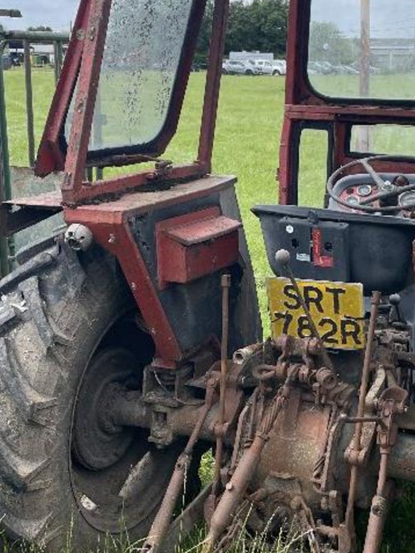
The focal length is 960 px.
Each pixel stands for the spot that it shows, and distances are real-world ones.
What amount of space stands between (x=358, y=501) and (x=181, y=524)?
1.91 feet

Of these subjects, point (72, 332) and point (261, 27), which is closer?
point (72, 332)

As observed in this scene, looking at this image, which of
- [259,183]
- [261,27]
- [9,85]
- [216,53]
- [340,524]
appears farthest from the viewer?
[9,85]

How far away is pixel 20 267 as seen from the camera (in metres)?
3.31

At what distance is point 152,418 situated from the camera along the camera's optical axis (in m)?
3.44

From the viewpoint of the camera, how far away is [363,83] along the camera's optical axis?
4.27 metres

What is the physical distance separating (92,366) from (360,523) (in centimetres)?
120

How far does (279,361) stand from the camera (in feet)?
10.6

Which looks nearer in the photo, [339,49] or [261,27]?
[339,49]

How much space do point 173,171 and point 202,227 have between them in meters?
0.34

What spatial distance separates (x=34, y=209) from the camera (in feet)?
11.1

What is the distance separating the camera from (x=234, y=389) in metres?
3.31

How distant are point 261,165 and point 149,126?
10.8 metres

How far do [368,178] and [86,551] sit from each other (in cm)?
180

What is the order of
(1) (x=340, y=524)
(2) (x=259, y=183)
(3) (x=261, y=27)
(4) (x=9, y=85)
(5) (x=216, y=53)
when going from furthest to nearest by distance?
(4) (x=9, y=85)
(2) (x=259, y=183)
(3) (x=261, y=27)
(5) (x=216, y=53)
(1) (x=340, y=524)

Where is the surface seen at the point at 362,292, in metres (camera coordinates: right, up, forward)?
(0.50, -0.05, 3.10)

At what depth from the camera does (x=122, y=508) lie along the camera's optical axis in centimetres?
349

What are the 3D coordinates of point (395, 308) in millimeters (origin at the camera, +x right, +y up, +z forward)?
(665, -112, 3357)

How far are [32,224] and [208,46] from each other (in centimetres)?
115

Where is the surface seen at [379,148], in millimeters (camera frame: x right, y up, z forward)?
(760, 566, 4224)

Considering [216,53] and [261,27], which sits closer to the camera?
[216,53]

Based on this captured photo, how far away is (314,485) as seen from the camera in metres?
3.05

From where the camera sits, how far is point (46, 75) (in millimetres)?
35555
